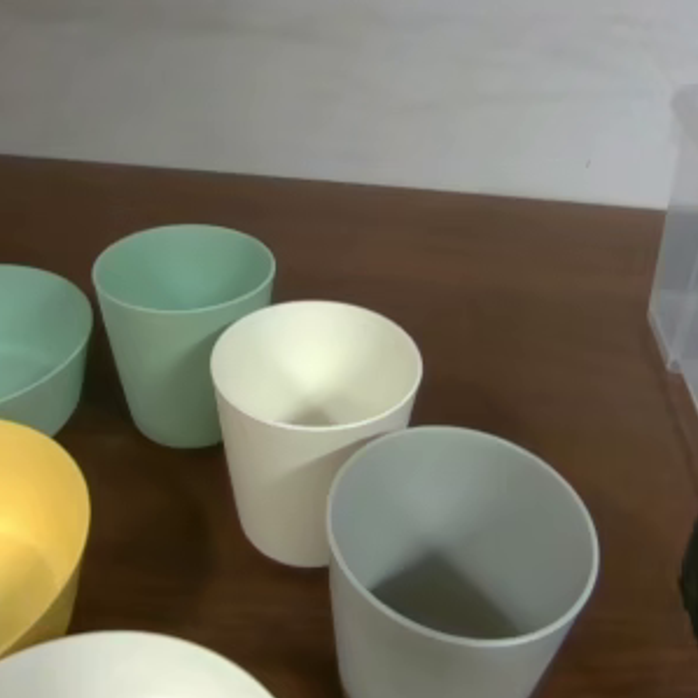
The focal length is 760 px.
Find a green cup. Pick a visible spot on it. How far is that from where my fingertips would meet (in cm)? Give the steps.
Where the fingertips would meet: pixel (325, 550), depth ≈ 9.5 cm
Green cup: pixel (180, 276), depth ≈ 37.1 cm
Ahead = object depth - fingertip depth = 37.1 - 9.5 = 27.6 cm
Right of the fingertips ≈ -7.3 cm
Down from the fingertips ≈ -3.6 cm
Total distance = sqrt(ahead^2 + right^2 + down^2) = sqrt(27.6^2 + (-7.3)^2 + (-3.6)^2) = 28.8 cm
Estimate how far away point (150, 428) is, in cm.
35.0
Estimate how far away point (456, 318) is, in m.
0.46
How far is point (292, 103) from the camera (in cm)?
60.2
